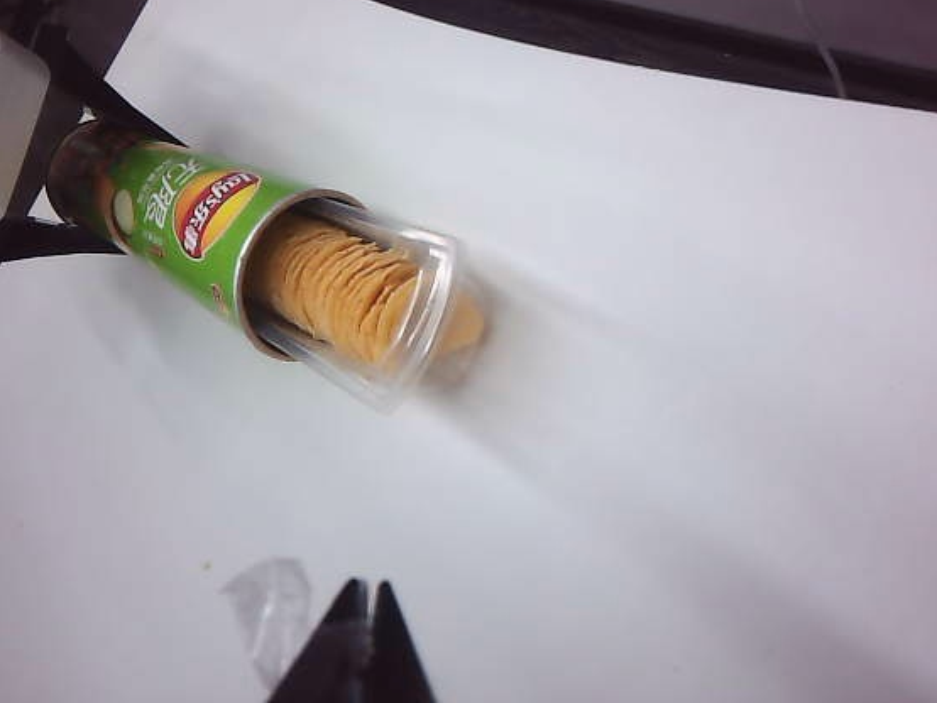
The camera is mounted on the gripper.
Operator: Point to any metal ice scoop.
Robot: No metal ice scoop in this image.
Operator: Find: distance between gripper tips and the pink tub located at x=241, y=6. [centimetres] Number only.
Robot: No pink tub in view.
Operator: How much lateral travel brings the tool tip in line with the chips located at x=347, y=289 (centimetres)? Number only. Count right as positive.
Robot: -2.7
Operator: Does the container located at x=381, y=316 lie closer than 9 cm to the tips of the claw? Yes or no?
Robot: No.
